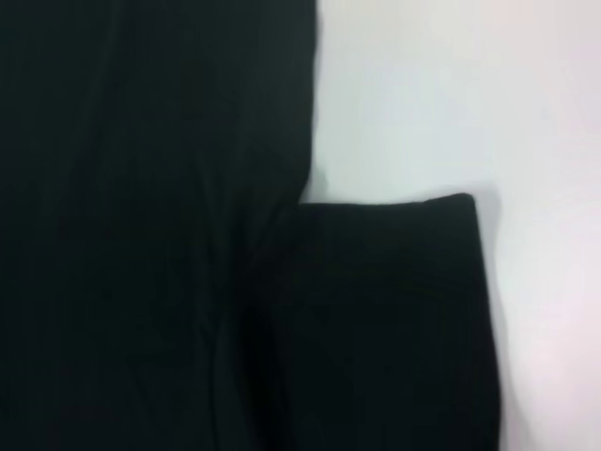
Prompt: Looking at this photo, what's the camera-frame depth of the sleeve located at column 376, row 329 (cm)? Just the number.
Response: 22.4

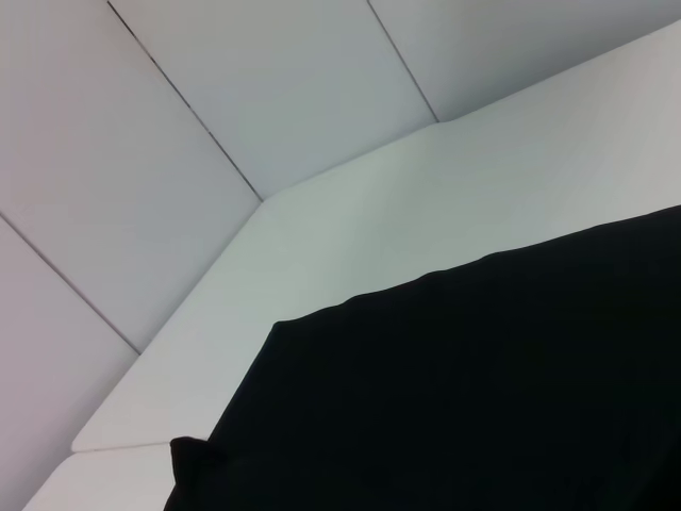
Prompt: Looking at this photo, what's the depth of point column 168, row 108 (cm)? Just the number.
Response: 112.3

